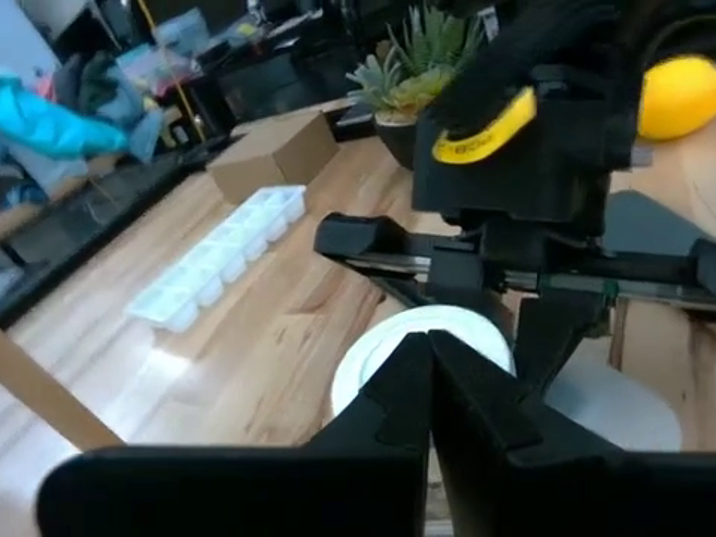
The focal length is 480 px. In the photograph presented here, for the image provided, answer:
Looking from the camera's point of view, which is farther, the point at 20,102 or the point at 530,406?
the point at 20,102

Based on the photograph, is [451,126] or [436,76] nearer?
[451,126]

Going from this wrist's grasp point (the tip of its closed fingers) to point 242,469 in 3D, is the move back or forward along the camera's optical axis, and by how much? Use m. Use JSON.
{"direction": "back", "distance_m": 0.074}

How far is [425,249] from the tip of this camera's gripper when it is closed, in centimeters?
10.7

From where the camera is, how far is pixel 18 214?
3.755ft

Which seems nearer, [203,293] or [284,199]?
[203,293]

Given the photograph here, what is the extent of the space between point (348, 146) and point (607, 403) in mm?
447

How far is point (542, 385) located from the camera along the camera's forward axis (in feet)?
0.56

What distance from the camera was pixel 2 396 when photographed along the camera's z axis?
419 mm

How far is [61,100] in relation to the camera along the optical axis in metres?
1.29

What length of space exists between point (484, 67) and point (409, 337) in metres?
0.08

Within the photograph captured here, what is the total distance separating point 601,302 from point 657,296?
0.76 inches

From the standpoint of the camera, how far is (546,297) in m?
0.17

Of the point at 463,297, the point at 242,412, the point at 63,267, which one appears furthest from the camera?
the point at 63,267

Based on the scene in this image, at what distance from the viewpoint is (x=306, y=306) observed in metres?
0.35

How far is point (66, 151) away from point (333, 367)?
1241 millimetres

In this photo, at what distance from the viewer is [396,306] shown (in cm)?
30.6

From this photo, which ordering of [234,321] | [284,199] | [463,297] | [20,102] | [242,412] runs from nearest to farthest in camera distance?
[463,297]
[242,412]
[234,321]
[284,199]
[20,102]

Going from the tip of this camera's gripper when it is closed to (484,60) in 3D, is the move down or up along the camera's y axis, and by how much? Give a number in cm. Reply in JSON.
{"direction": "up", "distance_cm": 7.7}

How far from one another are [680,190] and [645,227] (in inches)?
1.87

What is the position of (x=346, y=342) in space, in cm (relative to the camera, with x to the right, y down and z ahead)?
(-0.7, 4.5, 29.8)

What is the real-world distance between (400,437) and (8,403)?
46.3cm

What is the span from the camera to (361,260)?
0.710ft

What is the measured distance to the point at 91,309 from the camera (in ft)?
1.61

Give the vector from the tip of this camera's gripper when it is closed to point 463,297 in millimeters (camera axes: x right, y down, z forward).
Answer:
(25, -10, 67)

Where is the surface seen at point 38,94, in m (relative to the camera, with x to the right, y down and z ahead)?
(-0.815, -0.443, 1.252)

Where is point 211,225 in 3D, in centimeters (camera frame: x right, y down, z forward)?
(-16.3, -4.7, 54.3)
